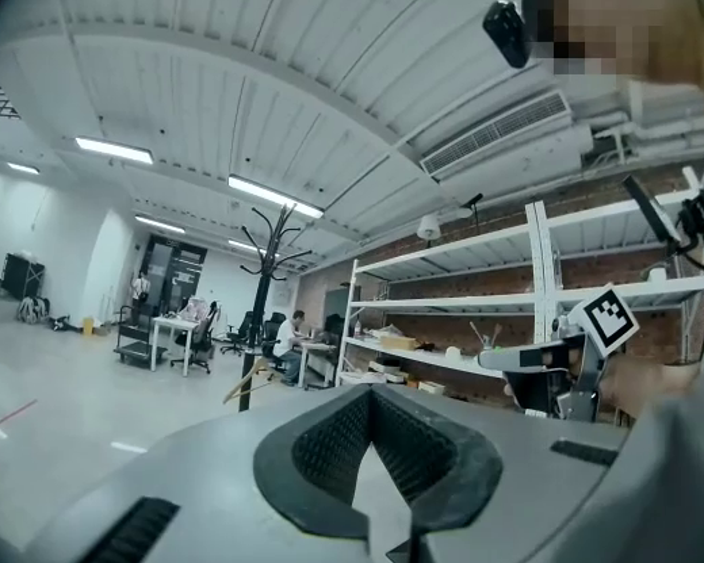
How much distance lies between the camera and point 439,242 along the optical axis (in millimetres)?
2307

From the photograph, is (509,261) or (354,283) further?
(354,283)

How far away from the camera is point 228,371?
3170 mm

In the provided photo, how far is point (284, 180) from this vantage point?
2.56m

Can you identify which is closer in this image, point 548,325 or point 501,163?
point 548,325

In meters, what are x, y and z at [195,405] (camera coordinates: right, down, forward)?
(-1.750, 1.349, 1.750)

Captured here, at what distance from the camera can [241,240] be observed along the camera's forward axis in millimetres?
4469

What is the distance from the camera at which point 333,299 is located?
3.39m

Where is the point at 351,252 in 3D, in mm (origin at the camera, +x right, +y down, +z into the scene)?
(-15, -566, 3929)

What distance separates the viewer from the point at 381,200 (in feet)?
8.88

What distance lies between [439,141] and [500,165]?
604 millimetres

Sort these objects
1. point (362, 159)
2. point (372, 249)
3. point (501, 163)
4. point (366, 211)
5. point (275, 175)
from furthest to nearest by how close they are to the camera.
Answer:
point (372, 249)
point (366, 211)
point (275, 175)
point (362, 159)
point (501, 163)

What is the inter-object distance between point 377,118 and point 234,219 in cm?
363.3

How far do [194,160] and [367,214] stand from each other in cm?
261.2

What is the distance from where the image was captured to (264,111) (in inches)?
59.81

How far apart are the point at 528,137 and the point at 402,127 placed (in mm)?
1041

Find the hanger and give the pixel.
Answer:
(252, 379)

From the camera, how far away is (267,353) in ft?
11.37
